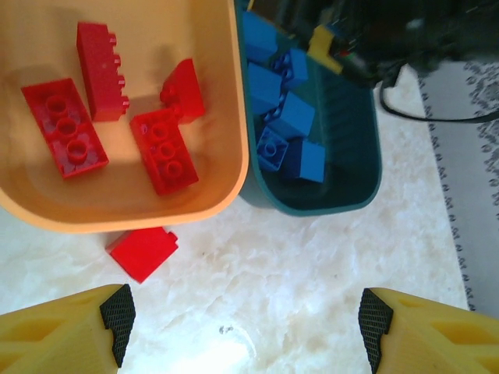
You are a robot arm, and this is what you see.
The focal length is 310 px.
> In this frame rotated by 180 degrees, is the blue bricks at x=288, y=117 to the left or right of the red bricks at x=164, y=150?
Left
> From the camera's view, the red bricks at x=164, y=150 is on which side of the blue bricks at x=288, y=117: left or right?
Left
